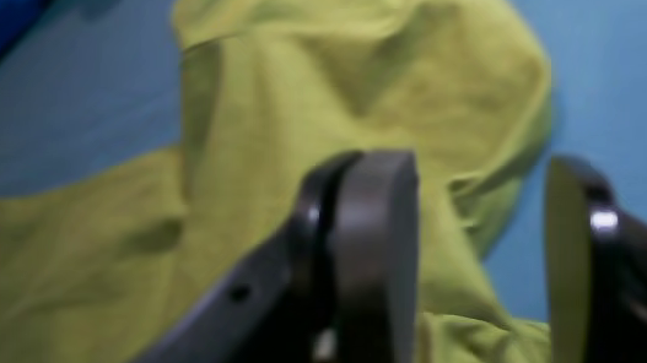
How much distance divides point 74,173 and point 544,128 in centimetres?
32.6

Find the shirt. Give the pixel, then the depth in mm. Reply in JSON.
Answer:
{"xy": [325, 43], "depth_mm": 327}

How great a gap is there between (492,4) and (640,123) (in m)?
0.09

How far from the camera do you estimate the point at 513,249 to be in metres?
0.27

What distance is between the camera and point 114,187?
0.44 metres

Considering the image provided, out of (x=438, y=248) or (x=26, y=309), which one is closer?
(x=438, y=248)

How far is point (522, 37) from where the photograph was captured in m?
0.29

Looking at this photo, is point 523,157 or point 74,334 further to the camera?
point 74,334

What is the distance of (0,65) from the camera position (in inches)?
24.68

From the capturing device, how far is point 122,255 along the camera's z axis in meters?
0.41

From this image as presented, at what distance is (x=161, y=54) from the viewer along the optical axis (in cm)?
49.1

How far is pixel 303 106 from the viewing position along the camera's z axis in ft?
1.06

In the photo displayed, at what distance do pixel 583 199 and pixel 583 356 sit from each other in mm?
22

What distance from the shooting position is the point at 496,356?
8.87 inches

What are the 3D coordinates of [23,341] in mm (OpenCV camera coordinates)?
(-165, 92, 424)

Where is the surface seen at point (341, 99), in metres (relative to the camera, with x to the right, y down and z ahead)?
(0.010, -0.039, 0.328)

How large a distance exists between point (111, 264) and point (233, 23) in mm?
156

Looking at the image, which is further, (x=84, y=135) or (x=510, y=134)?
(x=84, y=135)
